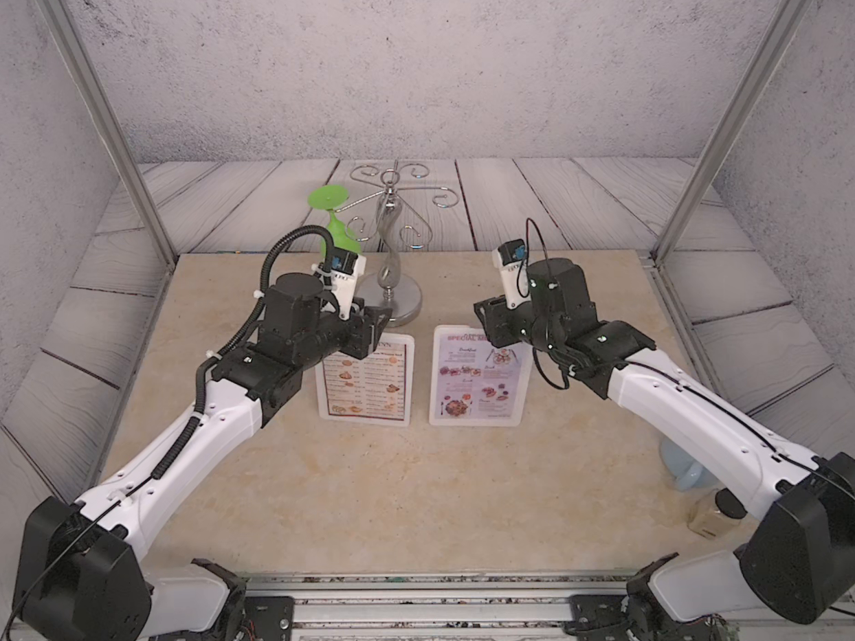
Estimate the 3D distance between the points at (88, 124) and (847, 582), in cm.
120.8
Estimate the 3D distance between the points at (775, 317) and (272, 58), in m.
1.00
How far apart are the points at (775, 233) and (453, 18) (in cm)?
67.8
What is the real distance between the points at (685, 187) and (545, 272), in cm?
70.6
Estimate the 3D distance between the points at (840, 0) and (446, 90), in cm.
60.2
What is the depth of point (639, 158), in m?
1.08
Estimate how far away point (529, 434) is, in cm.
94.7
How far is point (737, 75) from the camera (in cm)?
94.3
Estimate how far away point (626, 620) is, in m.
0.73
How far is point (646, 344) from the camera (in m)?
0.57
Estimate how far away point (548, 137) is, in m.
1.04
